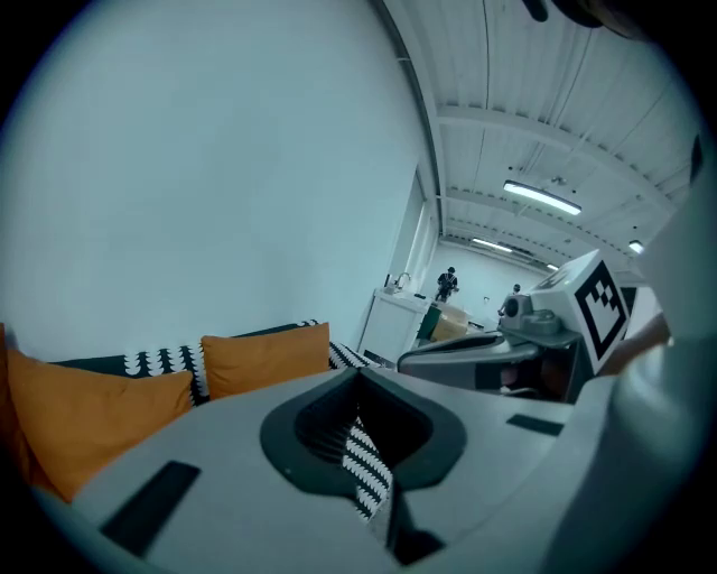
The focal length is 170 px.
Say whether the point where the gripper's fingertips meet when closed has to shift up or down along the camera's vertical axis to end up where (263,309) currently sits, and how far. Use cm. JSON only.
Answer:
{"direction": "down", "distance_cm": 4.4}

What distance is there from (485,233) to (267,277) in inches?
208.17

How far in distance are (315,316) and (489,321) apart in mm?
5856

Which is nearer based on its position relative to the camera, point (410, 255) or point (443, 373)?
point (443, 373)

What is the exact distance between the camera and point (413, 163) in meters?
1.532

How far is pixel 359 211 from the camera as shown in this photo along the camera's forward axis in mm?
992

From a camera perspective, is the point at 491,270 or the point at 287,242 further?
the point at 491,270

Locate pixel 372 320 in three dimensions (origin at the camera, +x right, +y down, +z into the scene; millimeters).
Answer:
(148, 333, 1617)

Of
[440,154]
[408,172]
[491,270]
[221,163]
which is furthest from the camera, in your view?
[491,270]

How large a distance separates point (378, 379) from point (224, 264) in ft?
1.873

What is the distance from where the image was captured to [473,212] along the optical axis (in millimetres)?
3371

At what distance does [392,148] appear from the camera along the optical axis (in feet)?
3.555

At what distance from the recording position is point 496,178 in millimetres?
1933

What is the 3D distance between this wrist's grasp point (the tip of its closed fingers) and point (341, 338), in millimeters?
1243

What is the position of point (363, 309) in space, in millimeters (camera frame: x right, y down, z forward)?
(56, 216, 1500)

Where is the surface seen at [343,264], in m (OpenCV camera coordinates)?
(-0.086, -0.135, 1.025)

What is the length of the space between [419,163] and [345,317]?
2290mm

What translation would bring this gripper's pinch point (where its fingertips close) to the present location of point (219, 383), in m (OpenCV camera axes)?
(-0.384, 0.214, 0.232)

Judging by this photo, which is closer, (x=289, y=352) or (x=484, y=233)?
(x=289, y=352)

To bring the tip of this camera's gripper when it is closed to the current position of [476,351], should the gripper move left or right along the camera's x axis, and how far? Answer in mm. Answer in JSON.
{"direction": "right", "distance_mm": 82}

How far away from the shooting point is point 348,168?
2.586 feet

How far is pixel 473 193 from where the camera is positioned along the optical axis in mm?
2625

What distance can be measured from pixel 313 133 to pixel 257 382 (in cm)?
93.0

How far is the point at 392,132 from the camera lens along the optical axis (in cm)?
100.9

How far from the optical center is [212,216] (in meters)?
0.371

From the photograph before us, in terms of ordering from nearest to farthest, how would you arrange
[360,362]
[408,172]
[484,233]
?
[360,362] < [408,172] < [484,233]

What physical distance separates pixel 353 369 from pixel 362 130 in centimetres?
114.5
